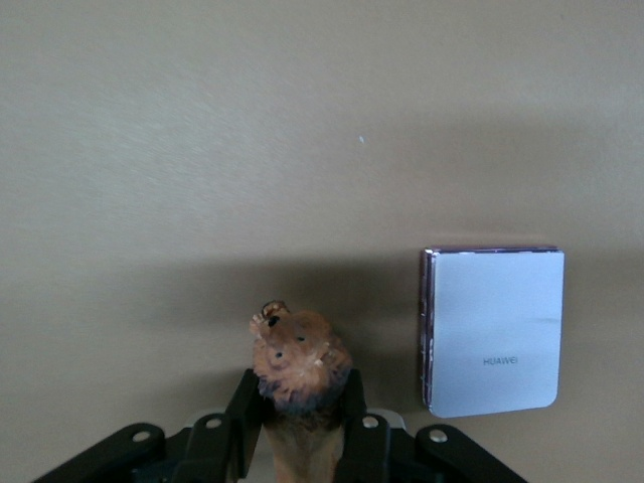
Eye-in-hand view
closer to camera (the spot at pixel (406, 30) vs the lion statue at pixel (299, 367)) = the lion statue at pixel (299, 367)
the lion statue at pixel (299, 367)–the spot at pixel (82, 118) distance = 6 in
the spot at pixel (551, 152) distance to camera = 8 in
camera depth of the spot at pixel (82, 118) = 7 in
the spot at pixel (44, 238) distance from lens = 7 in
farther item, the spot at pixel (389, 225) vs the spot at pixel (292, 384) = the spot at pixel (389, 225)
